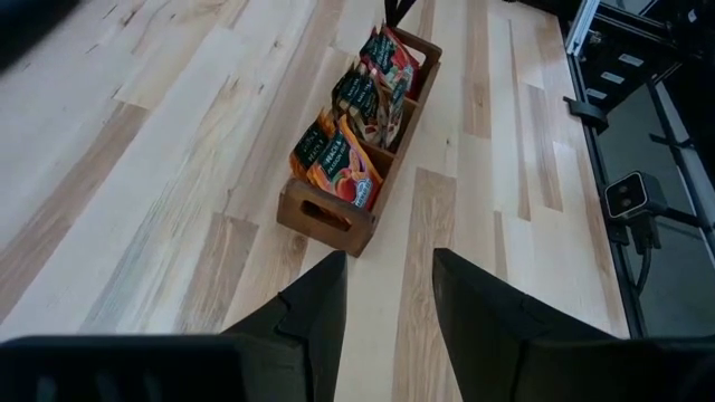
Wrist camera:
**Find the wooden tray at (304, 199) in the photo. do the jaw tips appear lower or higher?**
Lower.

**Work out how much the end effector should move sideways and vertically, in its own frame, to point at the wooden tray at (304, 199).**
Left by 0.053 m, down by 0.035 m.

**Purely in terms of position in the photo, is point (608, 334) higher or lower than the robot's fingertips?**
Lower.

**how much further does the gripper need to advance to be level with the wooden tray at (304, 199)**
0.163 m.

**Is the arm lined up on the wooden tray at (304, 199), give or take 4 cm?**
No

